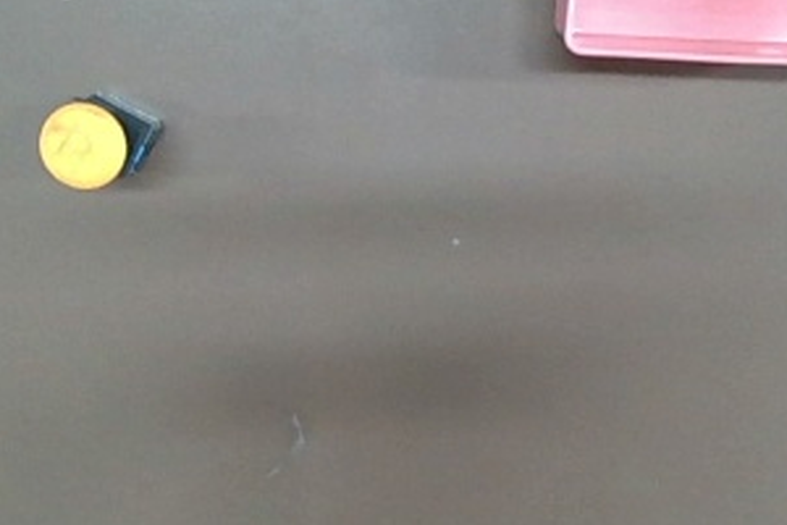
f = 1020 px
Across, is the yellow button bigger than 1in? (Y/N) Y
